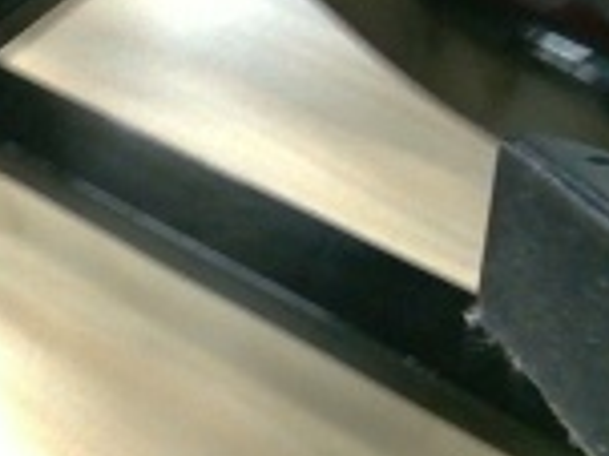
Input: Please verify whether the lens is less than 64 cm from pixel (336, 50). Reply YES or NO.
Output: YES.
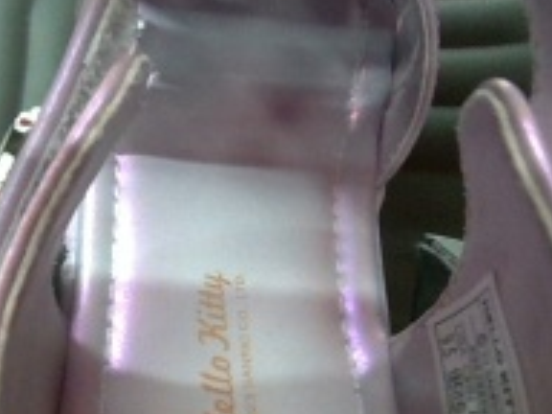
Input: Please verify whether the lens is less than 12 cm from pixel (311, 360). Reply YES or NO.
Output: YES.
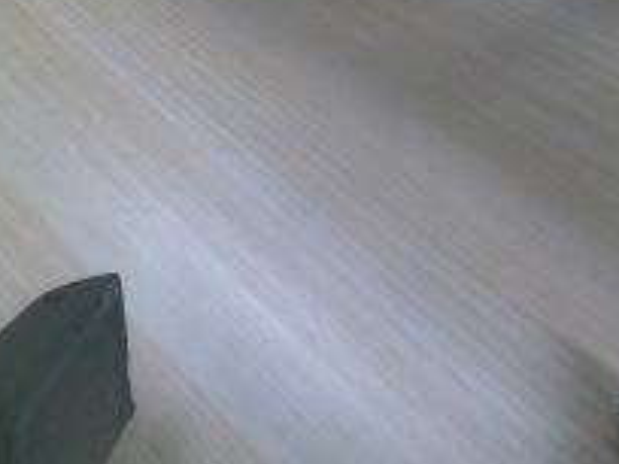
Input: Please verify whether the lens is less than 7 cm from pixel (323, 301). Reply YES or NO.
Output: NO.
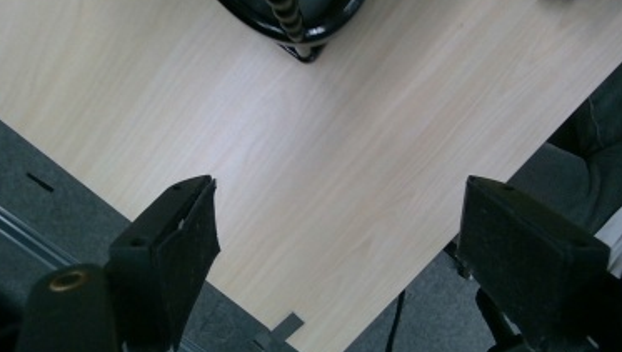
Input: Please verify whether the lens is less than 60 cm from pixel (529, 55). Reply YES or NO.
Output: YES.
